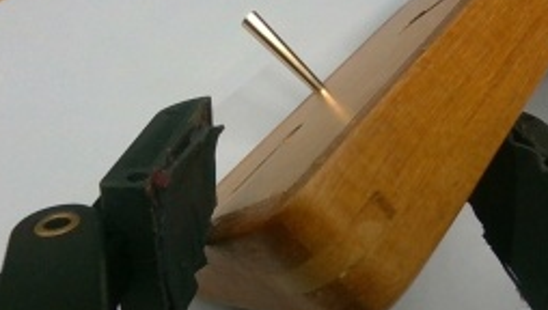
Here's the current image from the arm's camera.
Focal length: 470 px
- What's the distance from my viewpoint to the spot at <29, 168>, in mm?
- about 212 mm
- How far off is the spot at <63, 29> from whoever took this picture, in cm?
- about 29 cm
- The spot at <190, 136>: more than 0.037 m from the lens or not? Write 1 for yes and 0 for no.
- 1
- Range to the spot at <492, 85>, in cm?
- about 7 cm
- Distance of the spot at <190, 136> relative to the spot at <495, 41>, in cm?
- about 5 cm
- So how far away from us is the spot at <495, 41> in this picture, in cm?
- about 7 cm
